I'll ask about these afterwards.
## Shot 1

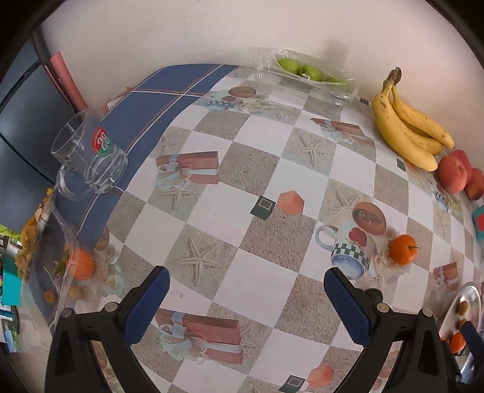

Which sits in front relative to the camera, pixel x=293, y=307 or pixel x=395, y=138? pixel x=293, y=307
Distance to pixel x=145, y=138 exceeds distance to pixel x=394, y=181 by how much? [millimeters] 57
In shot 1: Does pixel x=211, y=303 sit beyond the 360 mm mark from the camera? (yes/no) no
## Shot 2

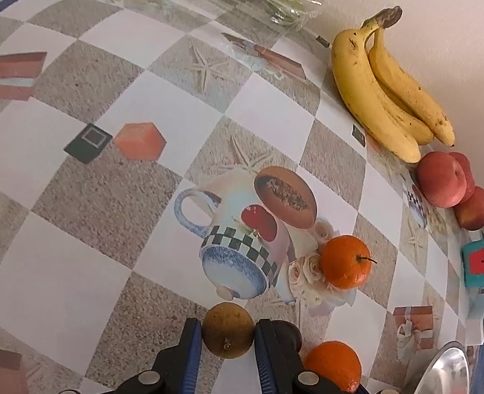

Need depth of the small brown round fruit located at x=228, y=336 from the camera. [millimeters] 109
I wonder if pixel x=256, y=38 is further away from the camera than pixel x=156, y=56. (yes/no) yes
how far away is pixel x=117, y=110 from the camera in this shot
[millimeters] 156
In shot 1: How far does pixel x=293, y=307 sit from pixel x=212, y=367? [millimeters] 108
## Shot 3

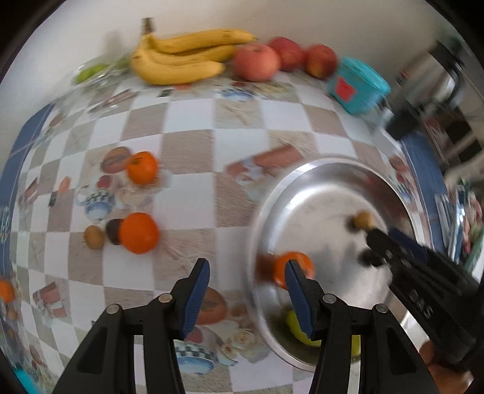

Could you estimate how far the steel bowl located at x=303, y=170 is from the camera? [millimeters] 172
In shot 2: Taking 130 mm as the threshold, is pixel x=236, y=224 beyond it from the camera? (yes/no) yes
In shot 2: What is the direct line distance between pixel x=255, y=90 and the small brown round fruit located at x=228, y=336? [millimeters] 184
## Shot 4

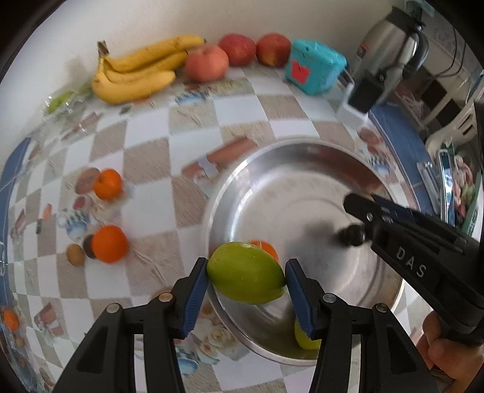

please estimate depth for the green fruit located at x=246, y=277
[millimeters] 98
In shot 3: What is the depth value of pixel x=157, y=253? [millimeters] 168
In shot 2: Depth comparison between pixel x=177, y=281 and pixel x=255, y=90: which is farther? pixel x=255, y=90
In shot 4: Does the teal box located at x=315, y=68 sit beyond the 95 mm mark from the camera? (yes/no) yes
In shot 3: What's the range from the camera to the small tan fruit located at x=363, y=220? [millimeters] 180
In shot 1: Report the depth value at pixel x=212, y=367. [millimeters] 140
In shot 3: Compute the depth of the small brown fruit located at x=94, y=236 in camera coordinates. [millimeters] 144
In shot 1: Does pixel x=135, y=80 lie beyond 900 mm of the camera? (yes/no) no
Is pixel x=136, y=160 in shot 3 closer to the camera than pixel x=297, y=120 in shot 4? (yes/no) yes
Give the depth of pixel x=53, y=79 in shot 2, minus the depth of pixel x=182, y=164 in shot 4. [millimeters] -57
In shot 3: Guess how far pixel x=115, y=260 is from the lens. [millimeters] 159
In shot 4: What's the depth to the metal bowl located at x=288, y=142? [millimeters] 181
